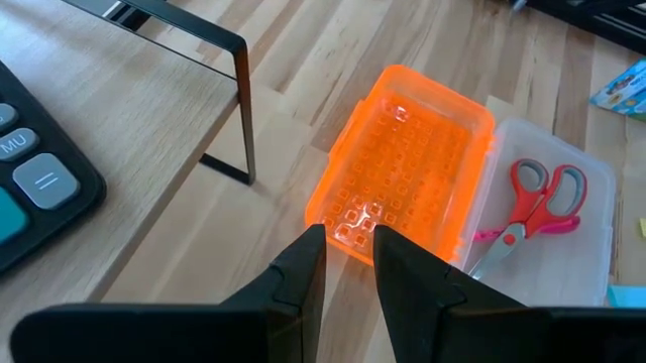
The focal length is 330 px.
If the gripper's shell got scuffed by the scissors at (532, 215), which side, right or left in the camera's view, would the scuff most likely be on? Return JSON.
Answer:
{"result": "right"}
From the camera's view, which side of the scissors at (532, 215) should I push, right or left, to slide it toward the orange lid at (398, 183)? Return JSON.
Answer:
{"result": "right"}
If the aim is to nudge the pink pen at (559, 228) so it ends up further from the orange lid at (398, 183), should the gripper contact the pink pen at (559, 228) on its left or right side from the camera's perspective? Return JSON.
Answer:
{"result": "left"}
